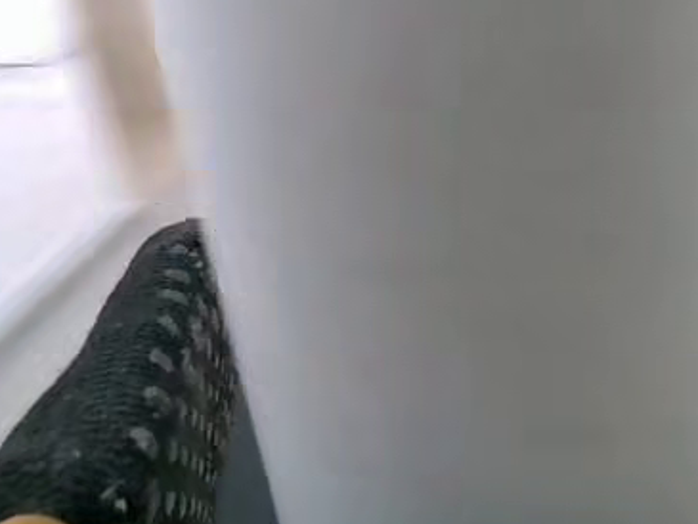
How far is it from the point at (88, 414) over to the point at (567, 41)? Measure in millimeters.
44

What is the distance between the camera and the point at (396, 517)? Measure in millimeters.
57

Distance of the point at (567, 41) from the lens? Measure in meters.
0.042

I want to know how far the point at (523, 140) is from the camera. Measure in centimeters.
4.4

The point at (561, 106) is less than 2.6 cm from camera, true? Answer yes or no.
No

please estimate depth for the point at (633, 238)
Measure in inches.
1.9

